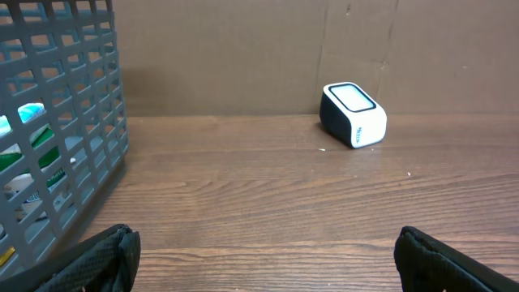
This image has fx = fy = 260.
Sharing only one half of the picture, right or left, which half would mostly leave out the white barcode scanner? left
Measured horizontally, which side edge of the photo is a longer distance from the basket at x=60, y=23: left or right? right
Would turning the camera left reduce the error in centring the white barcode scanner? no
